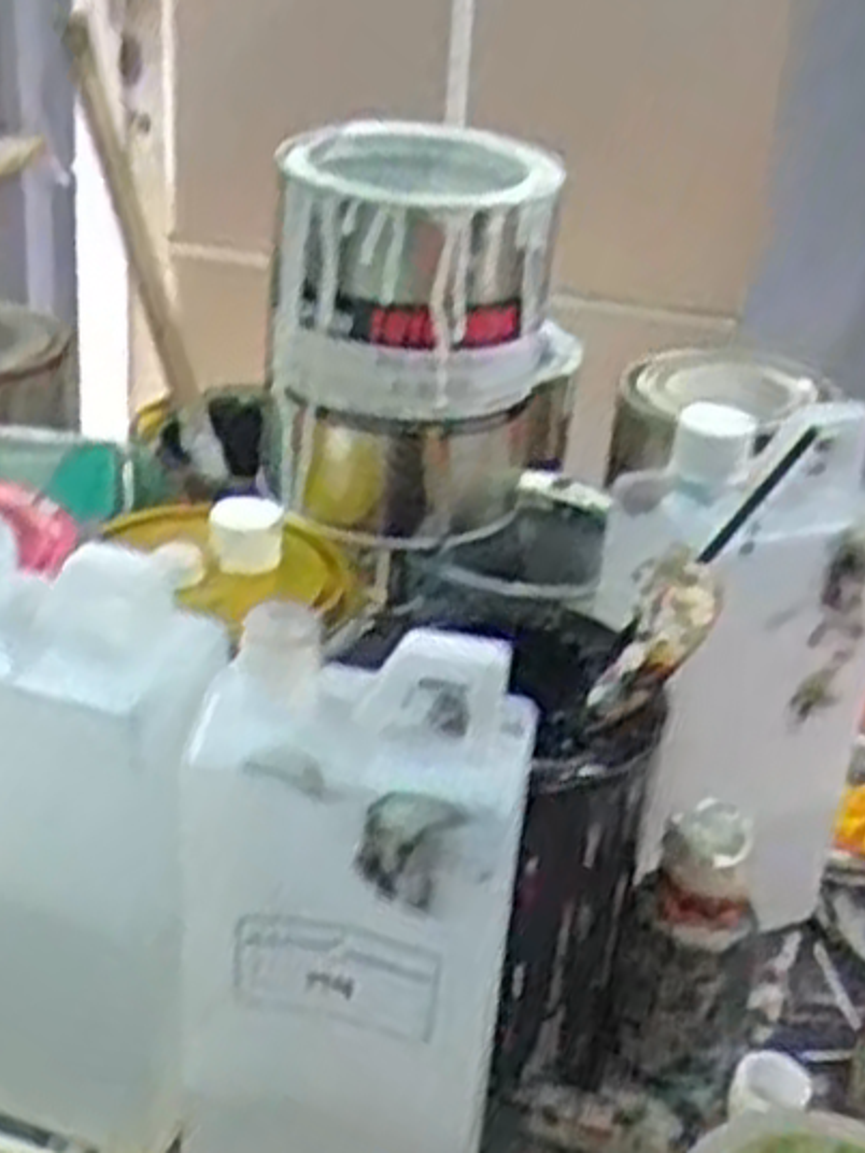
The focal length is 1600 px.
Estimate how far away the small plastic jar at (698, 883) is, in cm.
55.8
